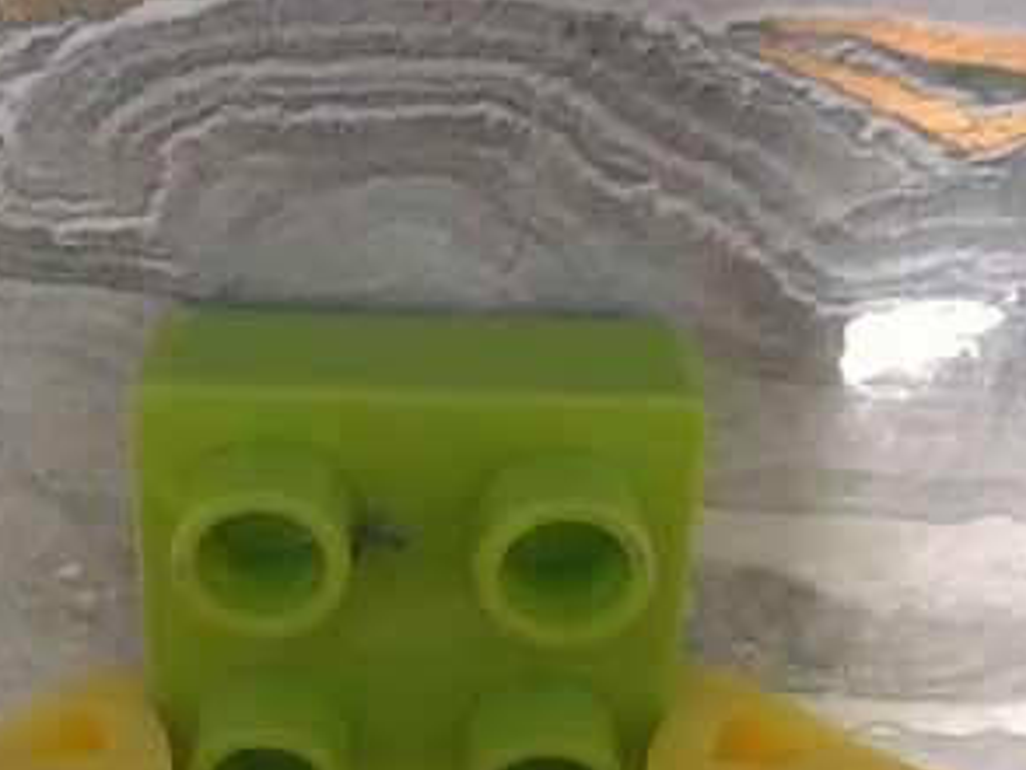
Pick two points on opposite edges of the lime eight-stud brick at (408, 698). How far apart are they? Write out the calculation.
Actual span ≈ 3.1 cm
Edges: (155, 698), (670, 698)
Span in pixels = 670 - 155 = 515 px
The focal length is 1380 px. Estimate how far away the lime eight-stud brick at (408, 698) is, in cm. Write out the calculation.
Distance = focal length * actual span / span in pixels = 1380 * 3.1 / 515 = 8.3 cm
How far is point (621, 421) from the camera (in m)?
0.076
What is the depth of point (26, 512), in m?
0.091
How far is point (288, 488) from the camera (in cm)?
7.5
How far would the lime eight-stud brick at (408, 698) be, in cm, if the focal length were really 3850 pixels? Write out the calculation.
Distance = focal length * actual span / span in pixels = 3850 * 3.1 / 515 = 23.2 cm
